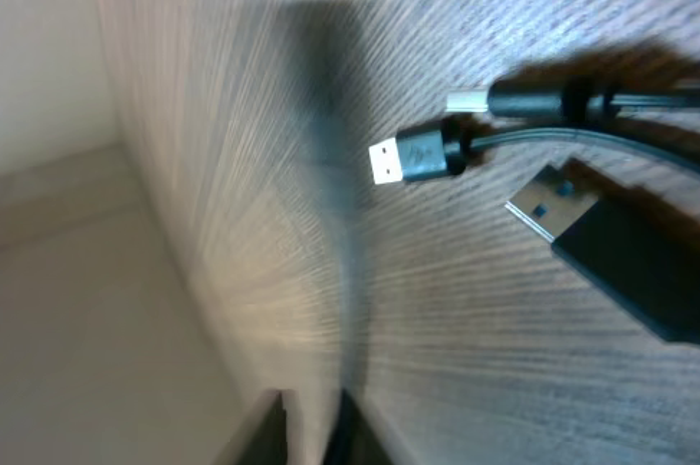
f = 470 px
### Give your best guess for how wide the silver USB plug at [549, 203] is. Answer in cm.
That'd be about 1.2 centimeters.

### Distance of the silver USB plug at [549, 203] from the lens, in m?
0.097 meters, roughly.

